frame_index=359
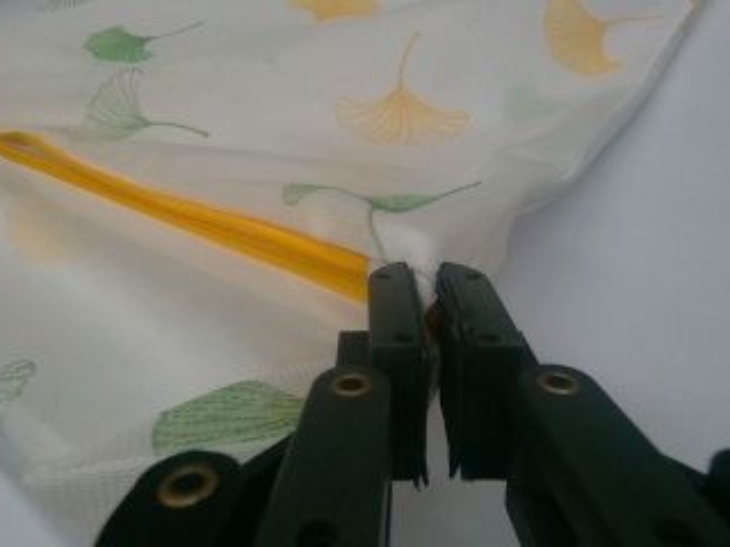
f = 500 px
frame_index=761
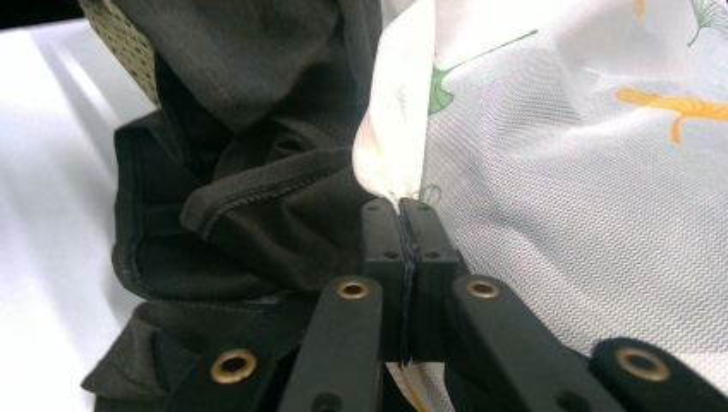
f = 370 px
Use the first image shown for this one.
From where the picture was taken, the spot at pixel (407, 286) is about 9.6 cm away.
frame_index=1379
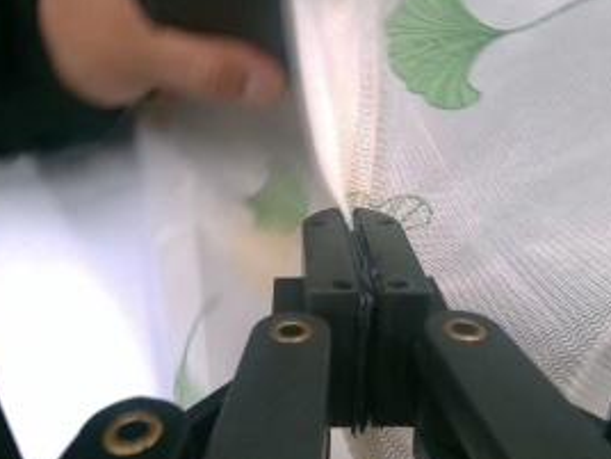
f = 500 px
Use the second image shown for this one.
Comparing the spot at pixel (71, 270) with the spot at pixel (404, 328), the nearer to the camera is the spot at pixel (404, 328).
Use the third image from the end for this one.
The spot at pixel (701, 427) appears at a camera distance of 14.7 cm.
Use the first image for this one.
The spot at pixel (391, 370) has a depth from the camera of 7.7 cm.
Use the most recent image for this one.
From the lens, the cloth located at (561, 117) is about 16.8 cm away.
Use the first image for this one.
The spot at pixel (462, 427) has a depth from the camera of 7.8 cm.
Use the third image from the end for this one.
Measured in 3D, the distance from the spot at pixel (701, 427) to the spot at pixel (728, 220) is 9.4 cm.
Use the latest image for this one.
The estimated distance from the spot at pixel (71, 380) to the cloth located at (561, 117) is 20.0 cm.
